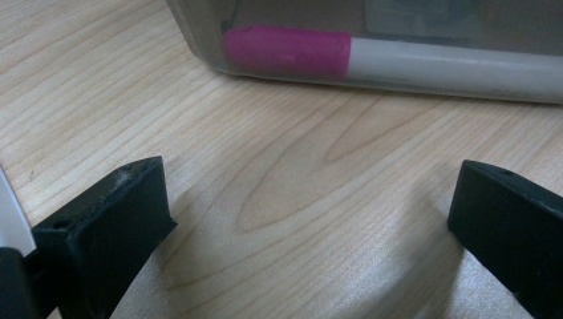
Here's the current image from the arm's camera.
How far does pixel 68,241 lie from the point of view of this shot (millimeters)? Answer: 52
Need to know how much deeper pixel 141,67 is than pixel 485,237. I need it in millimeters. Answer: 49
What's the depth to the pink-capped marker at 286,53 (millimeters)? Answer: 105
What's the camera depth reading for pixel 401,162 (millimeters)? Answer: 108
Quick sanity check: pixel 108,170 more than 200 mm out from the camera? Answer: no
